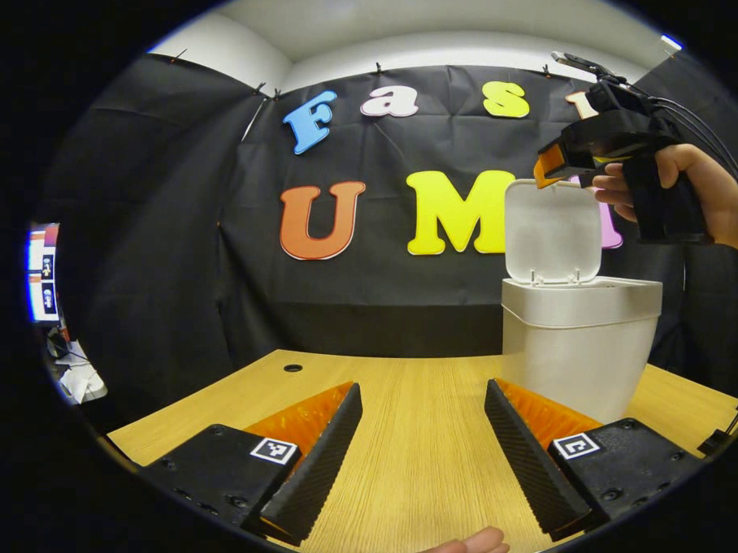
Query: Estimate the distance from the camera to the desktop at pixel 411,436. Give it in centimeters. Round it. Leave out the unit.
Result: 33
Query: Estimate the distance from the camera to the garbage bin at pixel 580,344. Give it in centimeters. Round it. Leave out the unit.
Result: 20
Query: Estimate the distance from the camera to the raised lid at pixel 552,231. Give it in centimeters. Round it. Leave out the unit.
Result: 35
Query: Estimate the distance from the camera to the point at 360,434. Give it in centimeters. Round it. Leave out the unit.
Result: 35
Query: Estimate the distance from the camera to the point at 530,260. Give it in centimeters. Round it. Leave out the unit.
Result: 37
